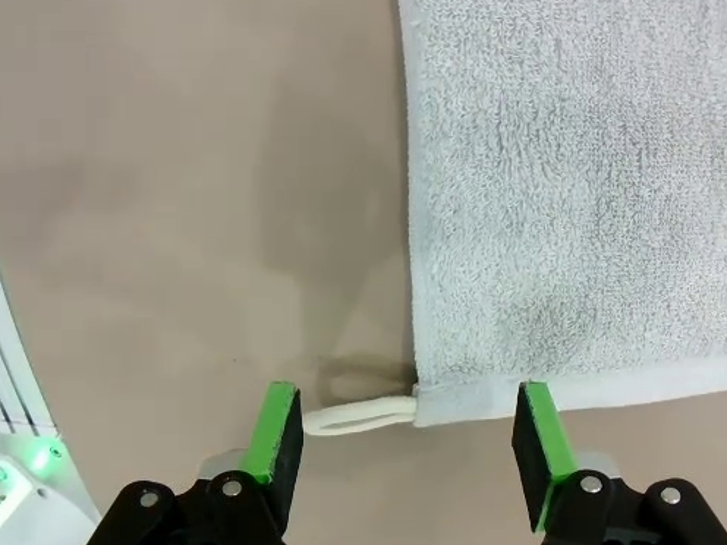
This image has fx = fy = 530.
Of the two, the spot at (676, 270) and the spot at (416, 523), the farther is the spot at (416, 523).
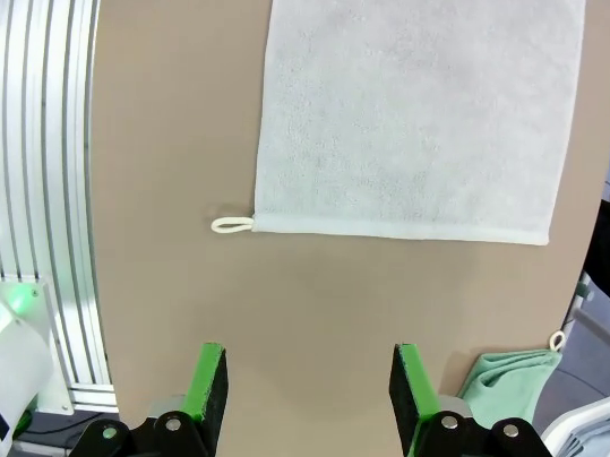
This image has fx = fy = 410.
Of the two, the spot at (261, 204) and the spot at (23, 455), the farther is the spot at (23, 455).
